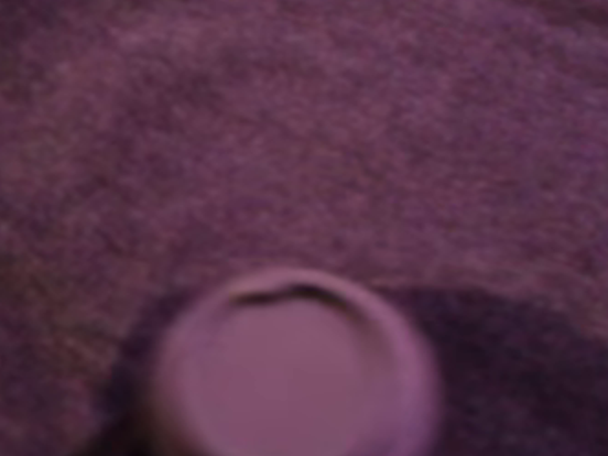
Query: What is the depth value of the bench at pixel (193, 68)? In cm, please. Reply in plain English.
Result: The depth of the bench at pixel (193, 68) is 18.9 cm.
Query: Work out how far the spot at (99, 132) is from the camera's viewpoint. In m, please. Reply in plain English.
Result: The spot at (99, 132) sits 0.169 m from the camera.
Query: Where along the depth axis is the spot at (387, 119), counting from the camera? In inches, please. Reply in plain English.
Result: From where the picture was taken, the spot at (387, 119) is about 7.6 in away.
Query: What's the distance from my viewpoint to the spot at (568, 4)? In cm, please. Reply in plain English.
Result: The spot at (568, 4) appears at a camera distance of 23.9 cm.
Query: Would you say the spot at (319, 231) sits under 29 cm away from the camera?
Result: Yep.
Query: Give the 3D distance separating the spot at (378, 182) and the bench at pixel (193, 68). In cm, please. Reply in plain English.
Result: A string stretched from the spot at (378, 182) to the bench at pixel (193, 68) would measure 5.0 cm.
